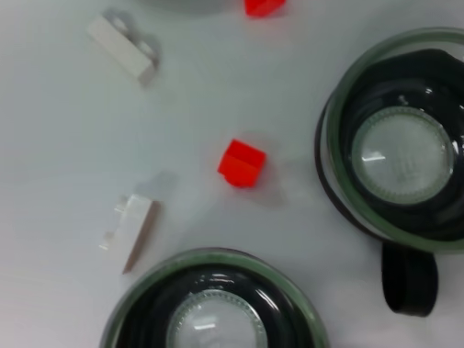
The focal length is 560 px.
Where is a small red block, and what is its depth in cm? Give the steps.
Location: (242, 163)
Endpoints: (232, 185), (250, 146)
Apparent size = √((250 - 232)² + (185 - 146)²) = 43 px
Physical size ≈ 1.8 cm
Depth = focal length × physical size / apparent size = 560 × 1.8 / 43 = 23.4 cm
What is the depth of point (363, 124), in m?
0.237
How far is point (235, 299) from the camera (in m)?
0.225
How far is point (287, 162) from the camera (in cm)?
23.7
